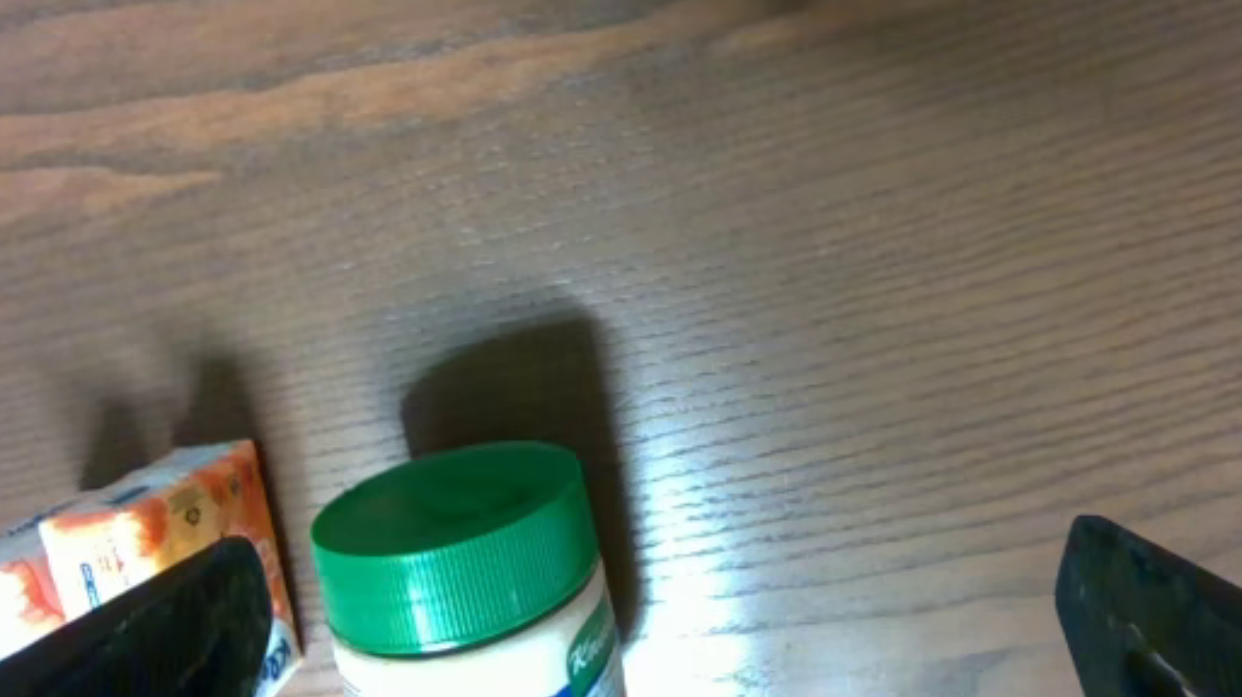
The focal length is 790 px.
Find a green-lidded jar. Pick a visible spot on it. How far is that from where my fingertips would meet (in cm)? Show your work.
Where the fingertips would meet: at (645, 599), depth ≈ 9.5 cm
Green-lidded jar: at (456, 553), depth ≈ 15.8 cm
Forward = object depth − fingertip depth = 15.8 − 9.5 = 6.3 cm
Right of the fingertips ≈ -3.8 cm
Down from the fingertips ≈ 1.4 cm
Distance = √(forward² + right² + down²) = √(6.3² + (-3.8)² + 1.4²) = 7.5 cm
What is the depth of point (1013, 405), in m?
0.212
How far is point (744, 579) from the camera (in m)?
0.226
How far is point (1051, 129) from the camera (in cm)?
19.9
